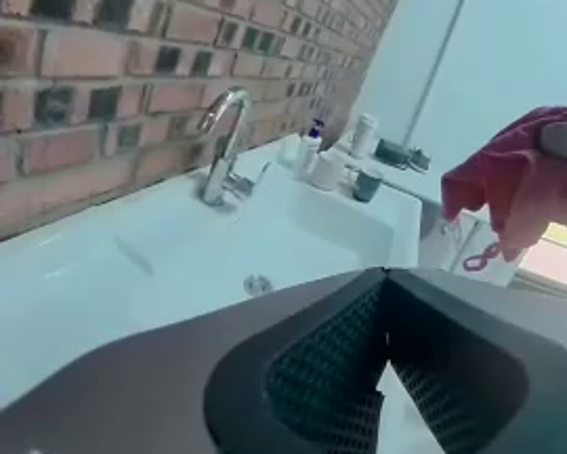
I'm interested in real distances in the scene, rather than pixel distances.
Operator: Find the distance between the spot at (217, 202) and the spot at (106, 259).
Robot: That's roughly 26.3 centimetres.
Operator: Find the distance between the spot at (198, 175) and the spot at (492, 135).
Robot: That's roughly 163.6 centimetres.
Operator: Find the distance between the spot at (108, 152) and the spot at (127, 322).
Robot: That's roughly 23.4 centimetres.
Operator: Tell me how far into the scene the spot at (106, 259) sits, measured from the camera.
Robot: Depth: 49.6 centimetres.
Operator: From the camera's viewpoint, is the spot at (198, 175) closer in than the spot at (492, 135)?
Robot: yes
Operator: Depth of the spot at (108, 152) from the viewer?
Robot: Estimated at 46.7 centimetres.
